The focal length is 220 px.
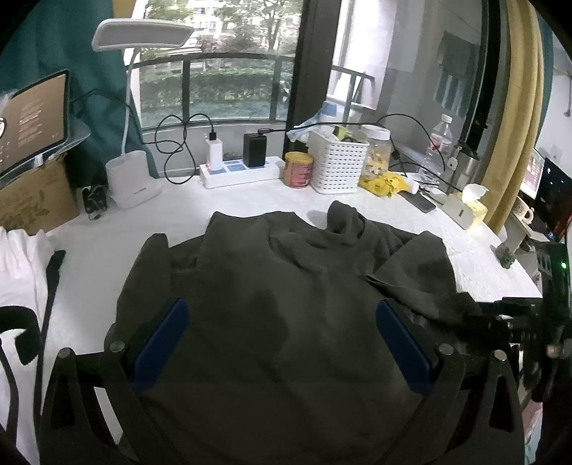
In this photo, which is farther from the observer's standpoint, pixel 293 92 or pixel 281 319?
pixel 293 92

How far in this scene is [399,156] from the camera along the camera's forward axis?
450 mm

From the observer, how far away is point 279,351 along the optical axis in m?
0.19

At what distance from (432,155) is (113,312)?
30.06 inches

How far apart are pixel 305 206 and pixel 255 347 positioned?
26.4cm

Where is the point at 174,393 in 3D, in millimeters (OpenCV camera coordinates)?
(-95, 137, 137)

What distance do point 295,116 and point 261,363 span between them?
19.97 inches

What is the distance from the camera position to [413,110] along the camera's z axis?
60.25 inches

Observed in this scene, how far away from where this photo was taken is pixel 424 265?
0.915ft

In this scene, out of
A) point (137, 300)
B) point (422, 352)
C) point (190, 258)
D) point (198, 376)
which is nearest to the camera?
point (422, 352)

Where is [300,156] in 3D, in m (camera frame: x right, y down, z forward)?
(0.029, -0.149, 0.423)

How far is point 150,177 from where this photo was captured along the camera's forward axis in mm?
387

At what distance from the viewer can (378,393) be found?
0.16 m

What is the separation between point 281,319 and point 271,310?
0.01 metres

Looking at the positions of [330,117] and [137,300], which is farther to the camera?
[330,117]

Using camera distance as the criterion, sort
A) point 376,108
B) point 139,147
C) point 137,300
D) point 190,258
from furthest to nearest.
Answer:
point 376,108, point 139,147, point 190,258, point 137,300

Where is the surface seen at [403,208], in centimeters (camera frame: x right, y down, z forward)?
(25.2, -5.2, 43.2)

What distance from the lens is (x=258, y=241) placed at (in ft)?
0.94

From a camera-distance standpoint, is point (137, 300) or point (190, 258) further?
point (190, 258)

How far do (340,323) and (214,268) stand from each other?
151mm

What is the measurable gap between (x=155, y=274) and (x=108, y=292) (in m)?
0.08

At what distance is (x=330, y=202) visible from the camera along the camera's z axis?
0.41 meters

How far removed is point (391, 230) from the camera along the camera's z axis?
1.106 ft
